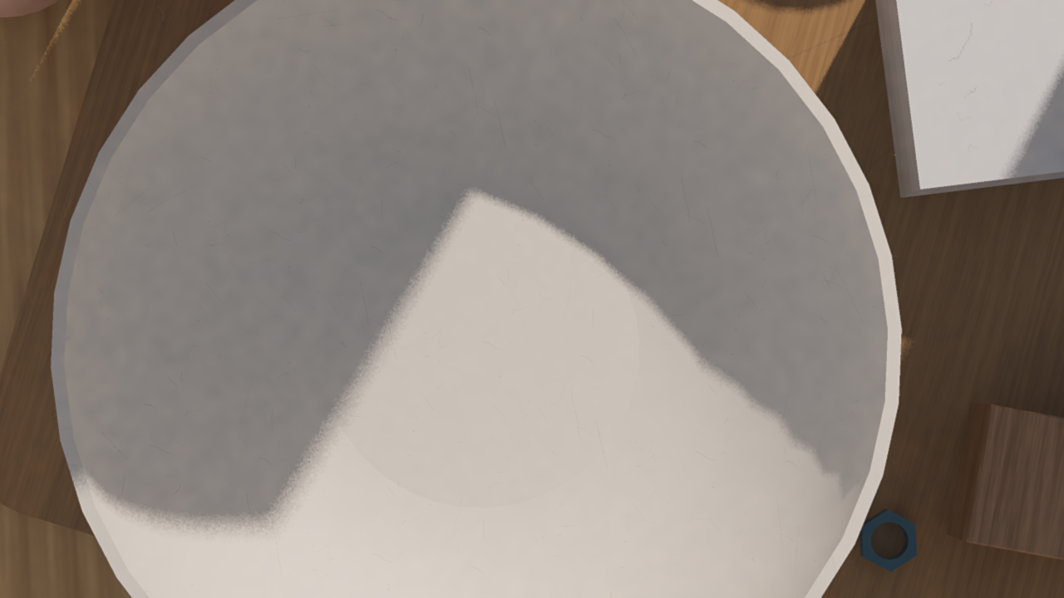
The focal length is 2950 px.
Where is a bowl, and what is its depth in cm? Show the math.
Position in the image: (475, 310)
Endpoints: (54, 299), (897, 299)
Apparent size = 897 − 54 = 843 px
Real size ≈ 18.7 cm
Depth = focal length × real size ÷ apparent size = 2950 × 18.7 ÷ 843 = 65.4 cm
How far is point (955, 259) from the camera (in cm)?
71.2
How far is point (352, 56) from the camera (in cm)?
69.2
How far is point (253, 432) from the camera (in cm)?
70.2
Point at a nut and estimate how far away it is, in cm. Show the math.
Position in the image: (908, 546)
Endpoints: (876, 564), (901, 517)
Apparent size = √((901 − 876)² + (564 − 517)²) = 53 px
Real size ≈ 1.3 cm
Depth = focal length × real size ÷ apparent size = 2950 × 1.3 ÷ 53 = 72.4 cm
